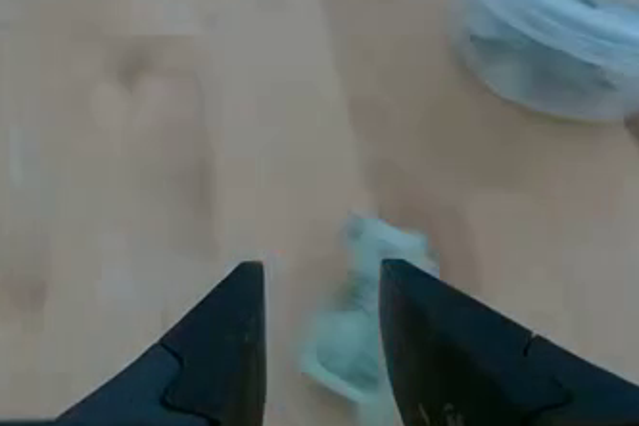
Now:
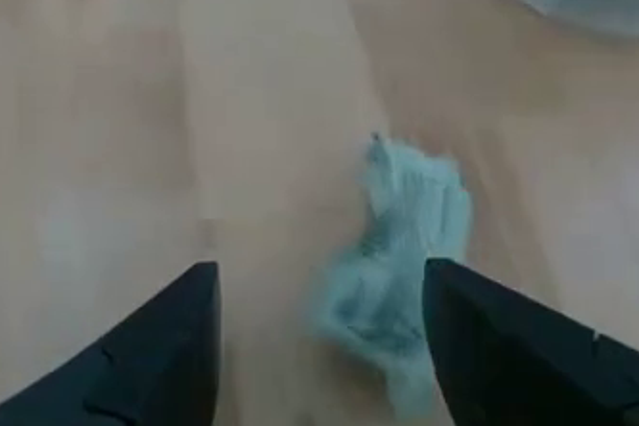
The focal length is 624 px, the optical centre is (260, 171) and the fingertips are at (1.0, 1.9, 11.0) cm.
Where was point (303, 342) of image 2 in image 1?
[292, 378]
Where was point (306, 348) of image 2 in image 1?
[294, 383]
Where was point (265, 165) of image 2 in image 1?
[271, 236]
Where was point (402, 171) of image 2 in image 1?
[378, 243]
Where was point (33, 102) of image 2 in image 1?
[94, 181]
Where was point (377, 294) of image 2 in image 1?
[352, 342]
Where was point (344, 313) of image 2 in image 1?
[324, 358]
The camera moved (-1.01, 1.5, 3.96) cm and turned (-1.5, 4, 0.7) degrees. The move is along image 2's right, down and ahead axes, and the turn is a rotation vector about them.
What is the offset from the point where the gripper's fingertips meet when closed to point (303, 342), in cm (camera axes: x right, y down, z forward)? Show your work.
Match in image 1: (292, 378)
Lens distortion: small
Corrected for the turn = (292, 378) rotated by (1.5, -4, -0.7) degrees = (251, 360)
Shift in x = 251 - 303 = -52 px
Pixels from centre = 251 - 260 = -9 px
Depth = (focal length * move right - pixels from centre * move ahead) / shift = (624 * (-1.01) - (-9) * 3.96) / (-52) = (-630.24 - (-35.64)) / (-52) = -594.6 / (-52) = 11.4 cm
Right of the camera = (x - centre x) * depth / focal length = (303 - 260) * 11.4 / 624 = 0.8 cm
Down from the camera = (y - centre y) * depth / focal length = (342 - 171) * 11.4 / 624 = 3.1 cm
From the fingertips = (right, down, depth) - fingertips = (0.8, 3.1, 11.4) - (1.0, 1.9, 11.0) = (-0.2, 1.2, 0.4) cm
Would the fingertips close on that exact spot? maybe
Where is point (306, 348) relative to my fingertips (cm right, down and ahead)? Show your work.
Match in image 1: (294, 383)
Lens distortion: small
Corrected for the turn = (294, 383) rotated by (1.5, -4, -0.7) degrees = (253, 364)
Shift in x = 253 - 306 = -53 px
Pixels from centre = 253 - 260 = -7 px
Depth = (focal length * move right - pixels from centre * move ahead) / shift = (624 * (-1.01) - (-7) * 3.96) / (-53) = (-630.24 - (-27.72)) / (-53) = -602.52 / (-53) = 11.4 cm
Right of the camera = (x - centre x) * depth / focal length = (306 - 260) * 11.4 / 624 = 0.8 cm
Down from the camera = (y - centre y) * depth / focal length = (348 - 171) * 11.4 / 624 = 3.2 cm
From the fingertips = (right, down, depth) - fingertips = (0.8, 3.2, 11.4) - (1.0, 1.9, 11.0) = (-0.2, 1.3, 0.4) cm
Would the fingertips close on that exact spot? maybe
